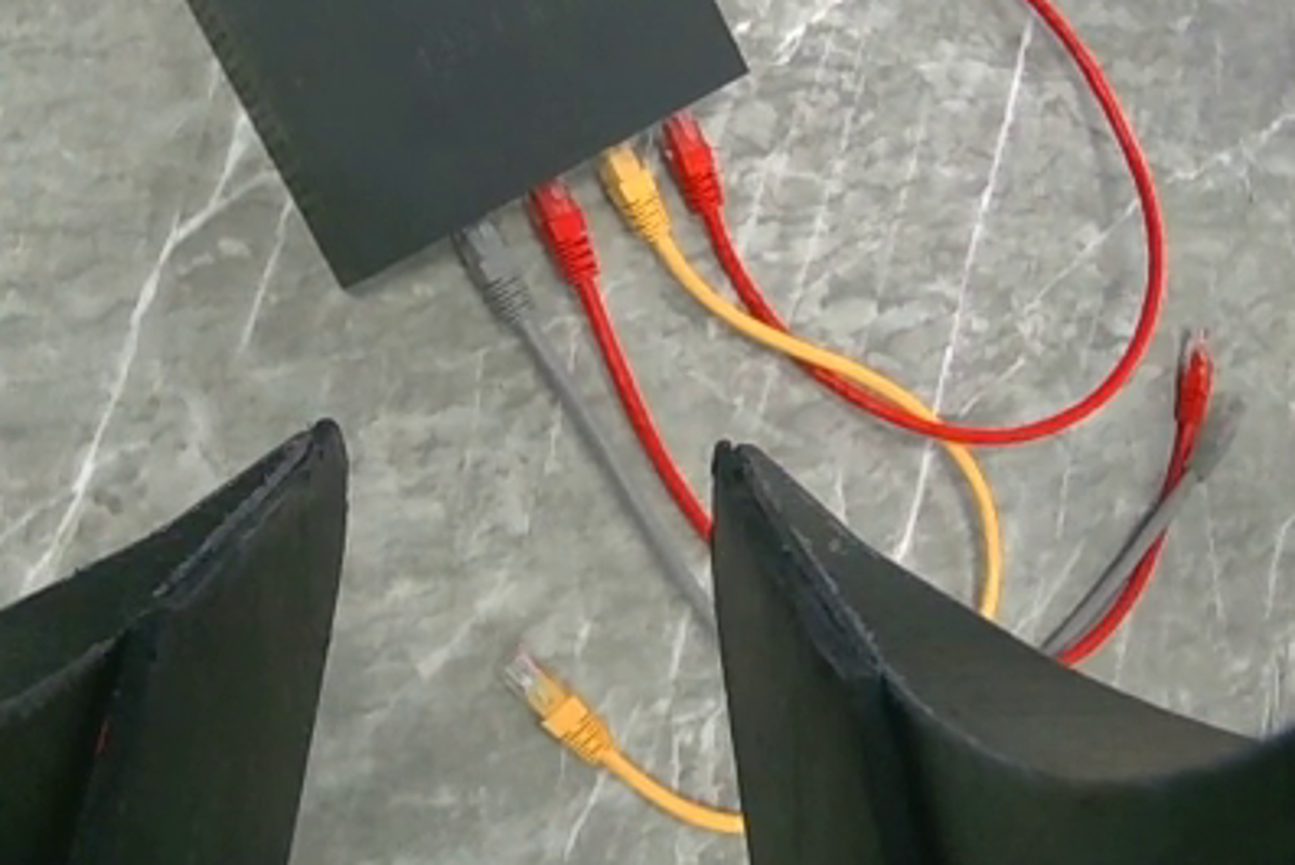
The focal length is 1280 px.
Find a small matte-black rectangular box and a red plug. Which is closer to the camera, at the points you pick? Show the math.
Small matte-black rectangular box: pixel (461, 34), depth ≈ 38.7 cm
Red plug: pixel (693, 171), depth ≈ 43.6 cm
Compare the depths: 38.7 < 43.6
Answer: small matte-black rectangular box
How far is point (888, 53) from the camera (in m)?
0.505
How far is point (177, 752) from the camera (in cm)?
9.0
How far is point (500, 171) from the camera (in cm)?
38.9
